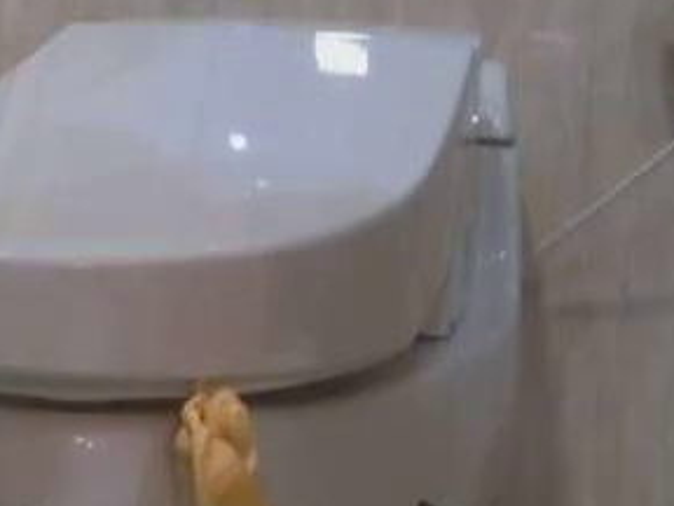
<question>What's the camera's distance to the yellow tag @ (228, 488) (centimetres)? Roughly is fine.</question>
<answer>Roughly 30 centimetres from the viewpoint.</answer>
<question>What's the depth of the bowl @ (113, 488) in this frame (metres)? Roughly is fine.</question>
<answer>0.30 metres from the camera.</answer>
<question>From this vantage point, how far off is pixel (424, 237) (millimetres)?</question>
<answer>About 445 millimetres from the camera.</answer>
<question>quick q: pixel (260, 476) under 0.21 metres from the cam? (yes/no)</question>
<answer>No.</answer>
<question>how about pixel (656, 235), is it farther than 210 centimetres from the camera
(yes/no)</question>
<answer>No.</answer>
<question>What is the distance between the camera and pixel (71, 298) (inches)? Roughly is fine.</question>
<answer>11 inches.</answer>
